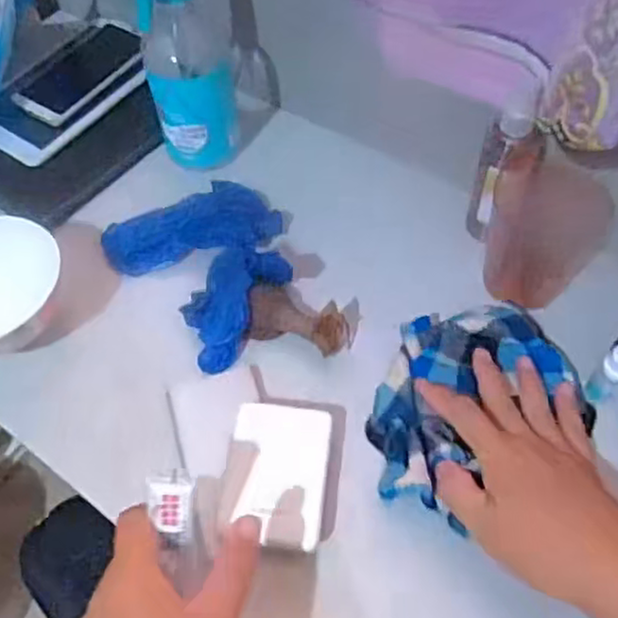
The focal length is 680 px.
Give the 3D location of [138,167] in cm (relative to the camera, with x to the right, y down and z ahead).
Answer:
(-16.6, -13.7, 65.2)

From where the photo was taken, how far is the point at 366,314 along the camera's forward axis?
0.556m

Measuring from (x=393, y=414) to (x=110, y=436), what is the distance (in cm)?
20.8

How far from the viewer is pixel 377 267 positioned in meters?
0.581

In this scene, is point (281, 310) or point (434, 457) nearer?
point (434, 457)

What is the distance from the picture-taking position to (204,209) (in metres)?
0.587

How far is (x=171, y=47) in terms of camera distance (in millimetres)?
585

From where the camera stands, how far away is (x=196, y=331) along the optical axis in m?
0.538

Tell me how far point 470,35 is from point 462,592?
1.229 ft

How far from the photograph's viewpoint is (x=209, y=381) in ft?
1.700

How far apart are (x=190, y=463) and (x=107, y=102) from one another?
39.2cm

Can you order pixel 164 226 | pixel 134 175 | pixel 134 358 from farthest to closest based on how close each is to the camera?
pixel 134 175 > pixel 164 226 > pixel 134 358

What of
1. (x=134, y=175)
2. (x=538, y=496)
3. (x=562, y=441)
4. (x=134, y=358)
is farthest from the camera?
(x=134, y=175)

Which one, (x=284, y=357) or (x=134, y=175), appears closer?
(x=284, y=357)

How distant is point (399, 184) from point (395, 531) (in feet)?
0.999

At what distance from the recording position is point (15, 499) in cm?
117.0

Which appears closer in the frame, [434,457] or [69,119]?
[434,457]

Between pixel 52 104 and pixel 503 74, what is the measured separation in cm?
44.6

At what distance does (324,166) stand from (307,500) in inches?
12.69

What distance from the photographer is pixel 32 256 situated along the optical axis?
52.7cm

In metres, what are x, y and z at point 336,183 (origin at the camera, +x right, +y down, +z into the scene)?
(0.025, -0.115, 0.627)

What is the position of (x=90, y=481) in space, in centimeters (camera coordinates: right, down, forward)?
(-15.6, 12.2, 48.3)

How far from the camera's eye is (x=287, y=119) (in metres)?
0.678
